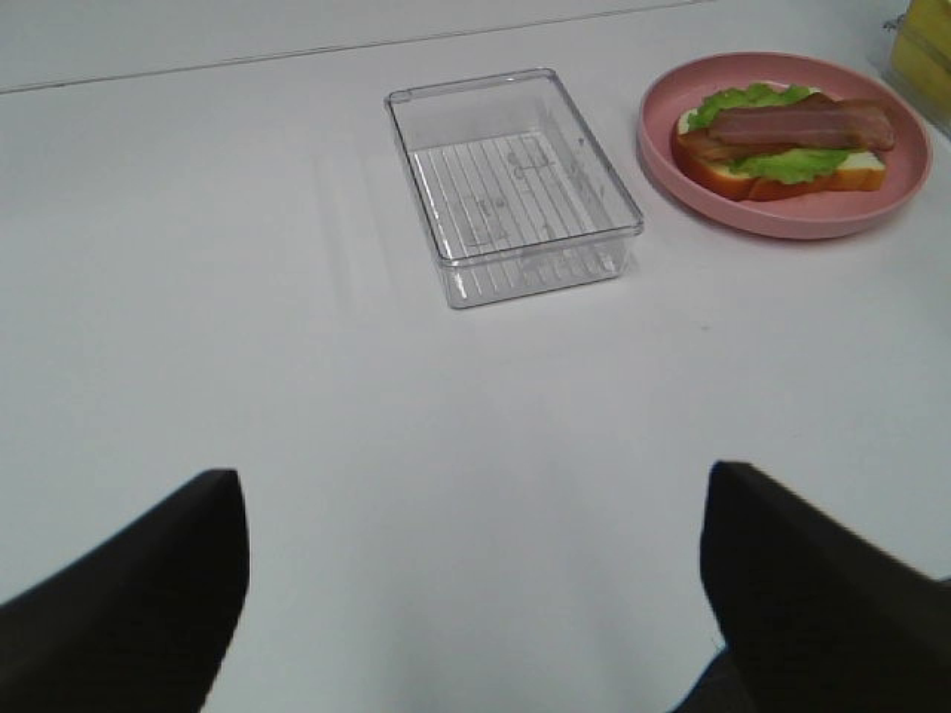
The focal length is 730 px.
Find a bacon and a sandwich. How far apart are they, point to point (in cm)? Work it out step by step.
Bacon: at (818, 122), depth ≈ 54.0 cm
Sandwich: at (761, 141), depth ≈ 53.3 cm
Difference across the image ≈ 4.7 cm
Depth difference = 54.0 - 53.3 = 0.7 cm
Total distance = sqrt(difference across the image^2 + depth difference^2) = sqrt(4.7^2 + 0.7^2) = 4.8 cm
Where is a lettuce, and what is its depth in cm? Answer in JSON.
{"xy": [758, 95], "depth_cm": 57.8}
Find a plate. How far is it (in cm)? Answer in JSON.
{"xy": [813, 216], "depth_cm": 52.3}
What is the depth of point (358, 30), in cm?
70.5
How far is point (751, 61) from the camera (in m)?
0.618
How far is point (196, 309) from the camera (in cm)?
47.5
